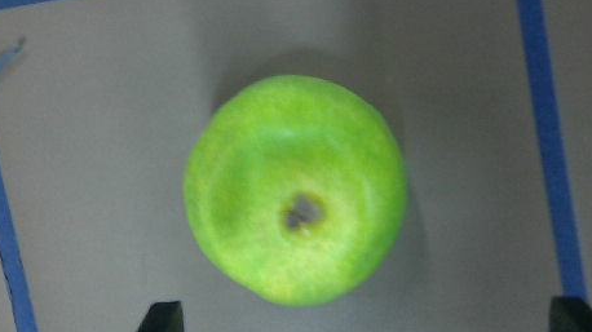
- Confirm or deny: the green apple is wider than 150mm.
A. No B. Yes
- A
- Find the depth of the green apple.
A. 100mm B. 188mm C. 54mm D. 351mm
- B
